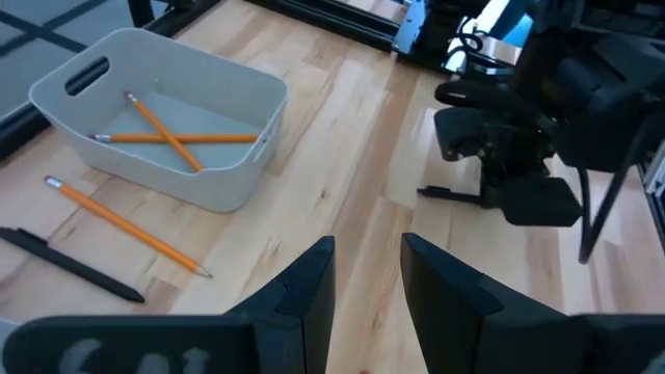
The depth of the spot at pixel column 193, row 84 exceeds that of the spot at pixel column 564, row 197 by ninety-six millimetres.
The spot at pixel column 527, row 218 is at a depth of two hundred ninety-two millimetres.
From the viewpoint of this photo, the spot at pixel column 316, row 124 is four hundred thirty-six millimetres away.
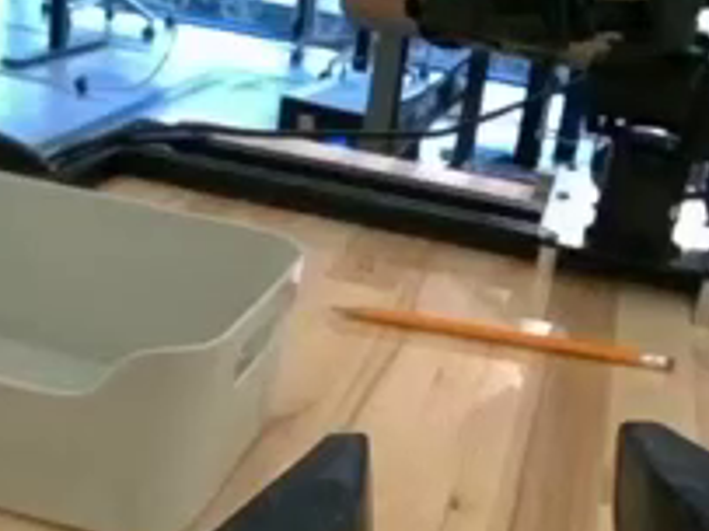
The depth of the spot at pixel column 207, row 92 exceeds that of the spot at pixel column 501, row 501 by three thousand five hundred thirty-three millimetres.
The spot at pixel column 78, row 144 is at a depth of seven hundred eighty-five millimetres.
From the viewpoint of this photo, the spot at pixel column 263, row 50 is four thousand three hundred eighty-eight millimetres away.
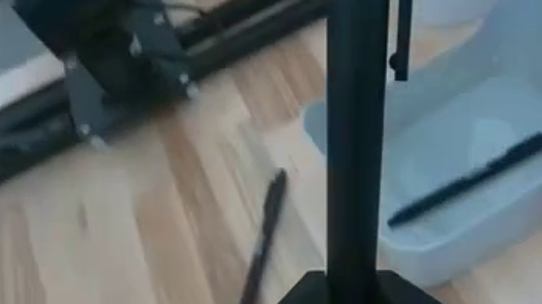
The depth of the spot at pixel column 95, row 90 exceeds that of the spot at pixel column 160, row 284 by one hundred twenty-three millimetres.
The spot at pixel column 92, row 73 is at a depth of four hundred eighty-nine millimetres.
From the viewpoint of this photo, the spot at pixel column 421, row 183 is three hundred seventy-eight millimetres away.
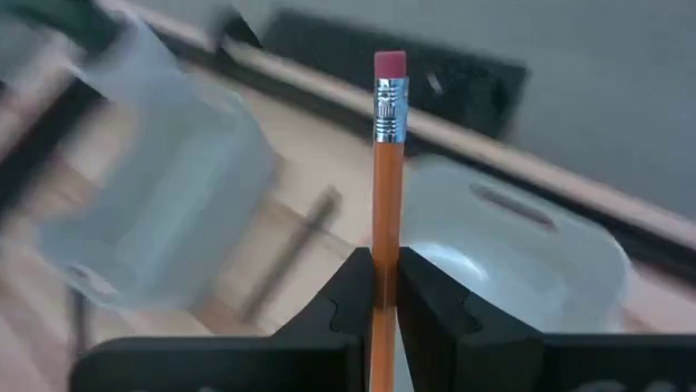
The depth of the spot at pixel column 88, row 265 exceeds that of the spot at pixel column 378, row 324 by two hundred eighteen millimetres.
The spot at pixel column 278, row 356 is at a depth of thirty-six millimetres.
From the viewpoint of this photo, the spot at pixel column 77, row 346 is three hundred forty-four millimetres away.
